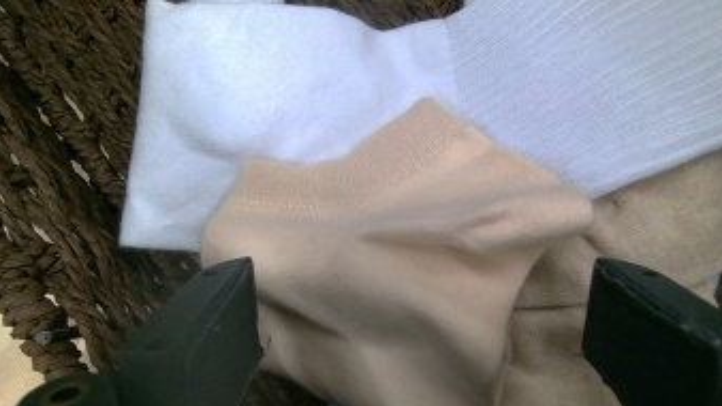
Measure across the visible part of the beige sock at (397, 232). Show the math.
Actual span ≈ 8.6 cm
Opposite edges: (317, 394), (454, 121)
Span in pixels = sqrt((454 - 317)^2 + (394 - 121)^2) = 305 px
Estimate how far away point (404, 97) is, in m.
0.14
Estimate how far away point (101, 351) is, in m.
0.11
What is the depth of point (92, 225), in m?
0.13
